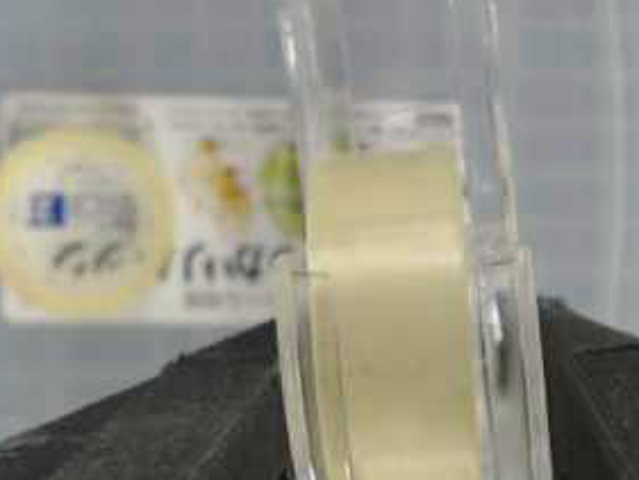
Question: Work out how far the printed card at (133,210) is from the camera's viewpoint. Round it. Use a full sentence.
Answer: Looking through the camera, the printed card at (133,210) is about 0.34 meters away.

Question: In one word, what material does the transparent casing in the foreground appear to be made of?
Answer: Plastic

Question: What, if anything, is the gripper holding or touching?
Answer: The gripper appears to be holding a roll of tape in a clear dispenser.

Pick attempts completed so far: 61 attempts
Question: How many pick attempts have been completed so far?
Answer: 61 attempts

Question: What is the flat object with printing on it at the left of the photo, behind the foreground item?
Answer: A printed card or label

